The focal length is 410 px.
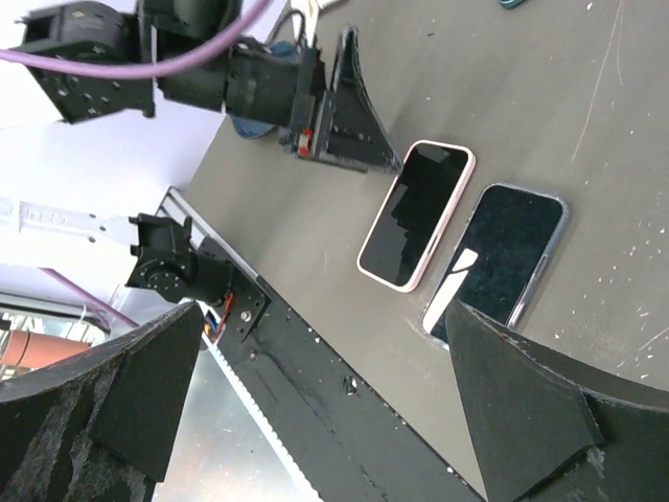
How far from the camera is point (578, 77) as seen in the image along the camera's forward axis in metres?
0.351

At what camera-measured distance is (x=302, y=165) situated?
55.7 centimetres

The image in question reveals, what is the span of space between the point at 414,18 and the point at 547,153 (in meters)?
0.266

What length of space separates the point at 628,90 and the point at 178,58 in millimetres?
353

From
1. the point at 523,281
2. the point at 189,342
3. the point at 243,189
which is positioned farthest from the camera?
the point at 243,189

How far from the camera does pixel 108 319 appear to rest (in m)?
0.798

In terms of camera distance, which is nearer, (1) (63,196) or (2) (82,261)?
(2) (82,261)

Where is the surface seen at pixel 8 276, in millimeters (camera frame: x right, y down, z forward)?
(-560, 38, 696)

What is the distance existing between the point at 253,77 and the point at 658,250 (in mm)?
323

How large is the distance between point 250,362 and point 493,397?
1.431ft

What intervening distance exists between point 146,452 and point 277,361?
15.17 inches

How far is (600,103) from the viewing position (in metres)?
0.333

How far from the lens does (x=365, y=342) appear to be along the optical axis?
415mm

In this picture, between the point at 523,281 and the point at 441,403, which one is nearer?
the point at 523,281

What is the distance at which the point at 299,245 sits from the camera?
51.6 cm

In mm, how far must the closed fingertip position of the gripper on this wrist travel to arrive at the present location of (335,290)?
311

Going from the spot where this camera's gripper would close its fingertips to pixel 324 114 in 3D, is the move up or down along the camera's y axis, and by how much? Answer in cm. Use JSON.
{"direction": "up", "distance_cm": 12.7}

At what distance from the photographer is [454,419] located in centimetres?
33.8

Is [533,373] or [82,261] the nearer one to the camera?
[533,373]

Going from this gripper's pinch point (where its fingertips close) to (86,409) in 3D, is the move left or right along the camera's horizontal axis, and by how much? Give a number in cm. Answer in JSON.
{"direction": "left", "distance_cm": 4.4}

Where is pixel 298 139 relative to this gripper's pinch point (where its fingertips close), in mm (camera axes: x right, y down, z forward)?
(-26, -114, 187)

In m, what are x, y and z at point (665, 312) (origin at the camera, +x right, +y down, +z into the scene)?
(0.221, 0.039, 0.271)

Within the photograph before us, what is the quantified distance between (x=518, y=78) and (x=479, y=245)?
16.9cm

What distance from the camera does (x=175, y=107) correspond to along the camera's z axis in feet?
2.396

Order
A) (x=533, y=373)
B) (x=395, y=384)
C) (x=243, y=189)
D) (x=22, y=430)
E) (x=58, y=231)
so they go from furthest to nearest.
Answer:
1. (x=243, y=189)
2. (x=58, y=231)
3. (x=395, y=384)
4. (x=533, y=373)
5. (x=22, y=430)

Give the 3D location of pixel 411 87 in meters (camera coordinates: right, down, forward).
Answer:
(0.089, -0.192, 0.469)

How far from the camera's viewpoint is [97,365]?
8.6cm
